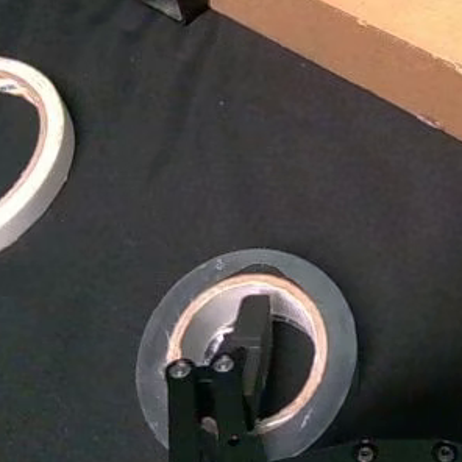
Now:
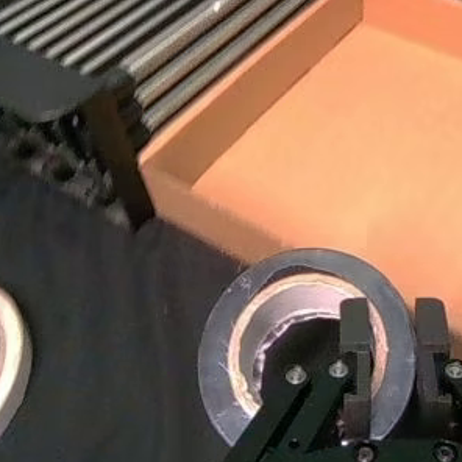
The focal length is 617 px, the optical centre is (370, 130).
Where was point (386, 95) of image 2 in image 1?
out of view
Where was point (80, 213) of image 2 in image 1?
[126, 3]
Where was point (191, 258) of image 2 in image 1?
[248, 51]
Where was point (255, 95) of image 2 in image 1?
out of view
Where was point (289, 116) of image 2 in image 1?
out of view
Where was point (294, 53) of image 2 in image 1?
out of view
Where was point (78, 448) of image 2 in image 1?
[132, 227]
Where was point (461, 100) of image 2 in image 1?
out of view
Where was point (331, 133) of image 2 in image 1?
out of view
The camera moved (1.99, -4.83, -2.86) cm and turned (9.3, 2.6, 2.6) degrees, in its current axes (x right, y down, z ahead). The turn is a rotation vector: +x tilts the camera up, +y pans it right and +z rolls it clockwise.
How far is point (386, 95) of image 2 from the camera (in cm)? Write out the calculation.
In image 1: out of view, so can't triangulate
Estimated depth ≈ 36.9 cm
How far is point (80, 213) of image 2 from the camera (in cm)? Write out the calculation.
In image 1: (126, 3)
Lens distortion: small
Without the rotation = (126, 3) rotated by (-9.3, -2.6, -2.6) degrees = (95, 115)
Shift in y = 115 - 213 = -98 px
Pixels from centre = 115 - 130 = -15 px
Depth = (focal length · move down - pixels from centre · move ahead) / shift = (617 · (-4.83) - (-15) · (-2.86)) / (-98) = (-2980.11 - 42.9) / (-98) = -3023.01 / (-98) = 30.8 cm
